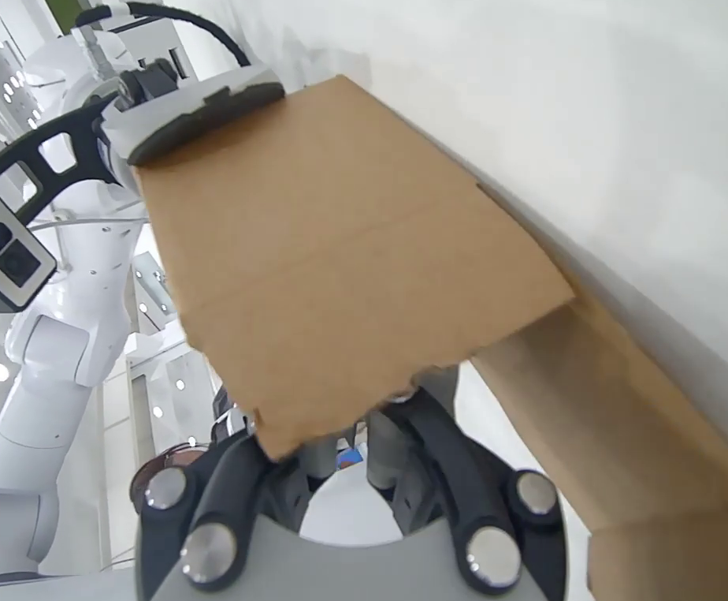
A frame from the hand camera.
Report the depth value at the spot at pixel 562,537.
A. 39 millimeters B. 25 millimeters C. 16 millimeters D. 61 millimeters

D

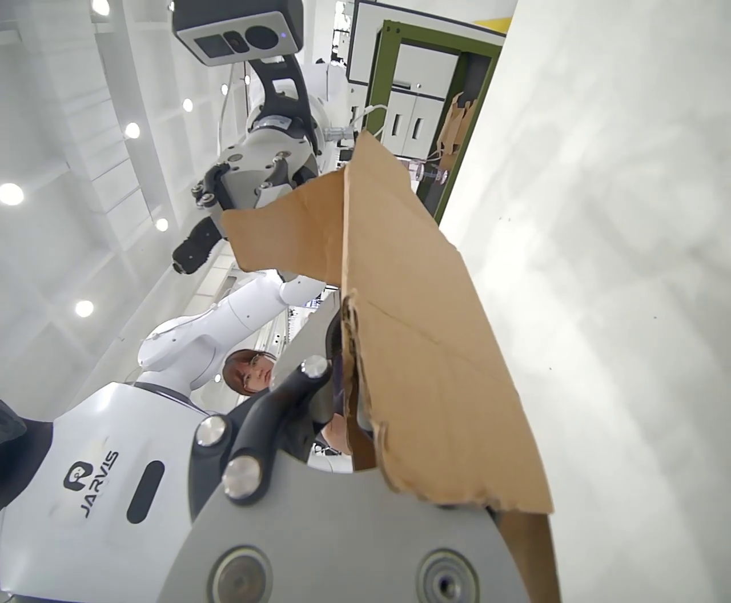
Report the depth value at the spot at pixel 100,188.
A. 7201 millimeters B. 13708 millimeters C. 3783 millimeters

C

